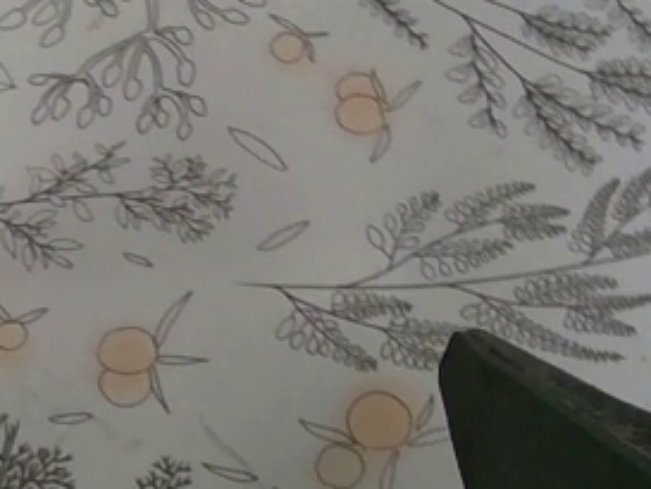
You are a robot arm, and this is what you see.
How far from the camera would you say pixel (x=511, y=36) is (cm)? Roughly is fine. About 20 cm
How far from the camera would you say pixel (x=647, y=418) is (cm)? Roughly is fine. About 11 cm
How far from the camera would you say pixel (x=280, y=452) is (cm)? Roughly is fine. About 17 cm
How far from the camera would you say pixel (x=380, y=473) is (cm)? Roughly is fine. About 17 cm
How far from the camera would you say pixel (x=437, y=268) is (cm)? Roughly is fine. About 19 cm
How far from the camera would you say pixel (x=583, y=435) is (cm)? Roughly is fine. About 11 cm
